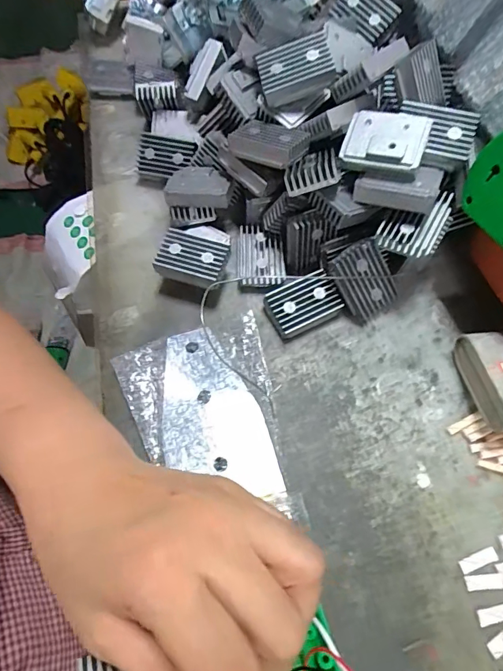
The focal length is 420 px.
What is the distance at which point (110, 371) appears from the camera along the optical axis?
0.900ft

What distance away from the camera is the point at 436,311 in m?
0.293

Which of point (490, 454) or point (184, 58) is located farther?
point (184, 58)

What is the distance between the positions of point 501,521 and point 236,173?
0.869ft

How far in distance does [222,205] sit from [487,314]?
0.634ft

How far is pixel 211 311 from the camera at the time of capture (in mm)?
295

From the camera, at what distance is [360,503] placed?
0.244 metres

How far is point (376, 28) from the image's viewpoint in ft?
1.013

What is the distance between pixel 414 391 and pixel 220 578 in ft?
0.585

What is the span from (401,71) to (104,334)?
250 mm

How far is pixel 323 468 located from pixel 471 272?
0.555 ft

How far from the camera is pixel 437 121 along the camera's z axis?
0.243m

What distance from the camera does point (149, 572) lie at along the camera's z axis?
0.135 meters

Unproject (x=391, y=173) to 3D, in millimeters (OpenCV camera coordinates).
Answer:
(80, -93, 242)

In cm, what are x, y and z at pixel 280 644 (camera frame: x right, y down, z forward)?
(1.0, 10.2, 13.9)

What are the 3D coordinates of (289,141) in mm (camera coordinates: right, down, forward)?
(24, -121, 263)

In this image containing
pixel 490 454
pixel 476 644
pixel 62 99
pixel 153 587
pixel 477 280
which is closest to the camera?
pixel 153 587

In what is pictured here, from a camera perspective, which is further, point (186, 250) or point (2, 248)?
point (2, 248)

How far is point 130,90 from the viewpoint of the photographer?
368 millimetres

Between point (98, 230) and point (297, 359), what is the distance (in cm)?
18.1

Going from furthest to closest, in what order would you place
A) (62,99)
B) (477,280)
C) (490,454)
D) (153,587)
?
(62,99) → (477,280) → (490,454) → (153,587)

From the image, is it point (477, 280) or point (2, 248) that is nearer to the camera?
point (477, 280)

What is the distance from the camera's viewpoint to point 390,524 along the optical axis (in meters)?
0.240
